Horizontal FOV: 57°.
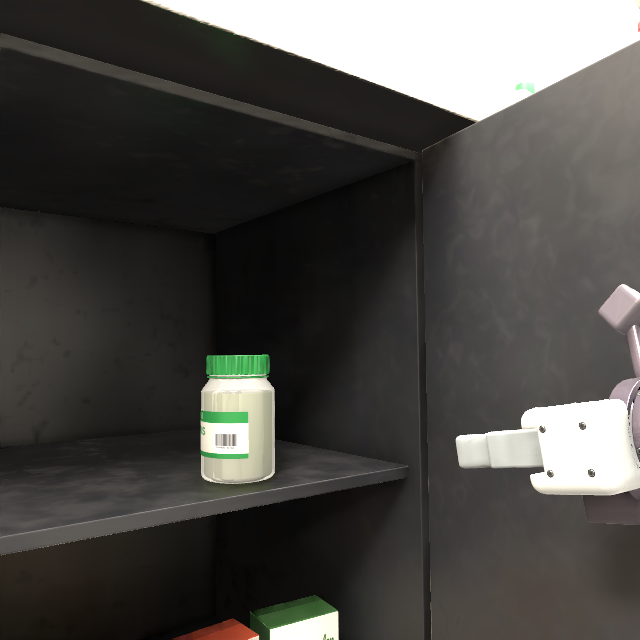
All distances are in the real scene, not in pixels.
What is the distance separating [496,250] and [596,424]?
33.1cm

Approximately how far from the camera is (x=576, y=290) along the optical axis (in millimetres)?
518

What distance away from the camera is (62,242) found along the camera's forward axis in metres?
1.00

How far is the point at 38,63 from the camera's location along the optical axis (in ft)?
1.60

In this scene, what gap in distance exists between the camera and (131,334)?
1066mm

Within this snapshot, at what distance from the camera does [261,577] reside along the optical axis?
1000 millimetres

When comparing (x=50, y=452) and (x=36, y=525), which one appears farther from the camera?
(x=50, y=452)

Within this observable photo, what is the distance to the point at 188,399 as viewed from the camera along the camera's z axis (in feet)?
3.69

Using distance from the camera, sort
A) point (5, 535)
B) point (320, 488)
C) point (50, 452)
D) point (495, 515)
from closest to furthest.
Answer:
point (5, 535) < point (495, 515) < point (320, 488) < point (50, 452)

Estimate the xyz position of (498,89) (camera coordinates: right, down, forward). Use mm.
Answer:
(413, -533, 1362)

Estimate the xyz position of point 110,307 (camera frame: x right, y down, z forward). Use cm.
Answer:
(-37.2, -2.2, 104.5)

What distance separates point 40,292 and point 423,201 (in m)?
0.65

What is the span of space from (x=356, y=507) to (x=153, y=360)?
1.602 feet

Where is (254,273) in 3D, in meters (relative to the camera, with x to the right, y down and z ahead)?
(-0.116, -0.083, 1.046)

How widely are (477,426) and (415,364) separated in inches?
5.11

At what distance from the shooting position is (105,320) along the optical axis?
40.91 inches

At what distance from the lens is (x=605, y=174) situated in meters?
0.49

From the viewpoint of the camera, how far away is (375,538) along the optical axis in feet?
2.56

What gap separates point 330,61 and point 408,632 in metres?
0.66

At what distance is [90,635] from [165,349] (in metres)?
0.50

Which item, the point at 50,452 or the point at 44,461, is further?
the point at 50,452

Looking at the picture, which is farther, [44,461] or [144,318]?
[144,318]

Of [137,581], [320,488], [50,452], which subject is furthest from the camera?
[137,581]
